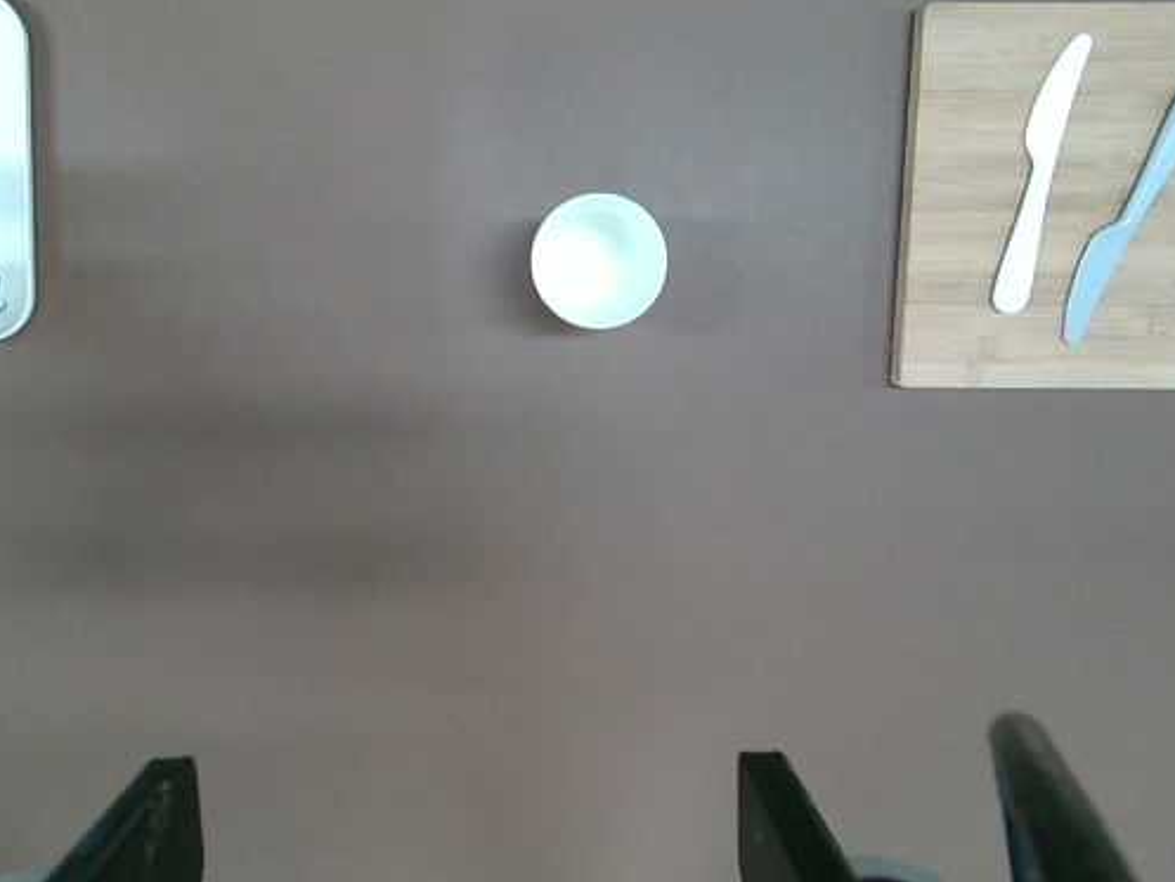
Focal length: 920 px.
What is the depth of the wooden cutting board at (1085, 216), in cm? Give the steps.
True size ≈ 23.7 cm
Edges: (1085, 5), (1085, 386)
Size in the image = 386 − 5 = 381 px
Depth = focal length × true size ÷ size in the image = 920 × 23.7 ÷ 381 = 57.2 cm
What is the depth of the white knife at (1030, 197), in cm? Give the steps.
True size ≈ 16.8 cm
Edges: (1002, 313), (1069, 44)
Size in the image = √((1069 − 1002)² + (313 − 44)²) = 277 px
Depth = focal length × true size ÷ size in the image = 920 × 16.8 ÷ 277 = 55.8 cm
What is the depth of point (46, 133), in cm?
58.5
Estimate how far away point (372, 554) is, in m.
0.628
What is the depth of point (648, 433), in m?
0.615
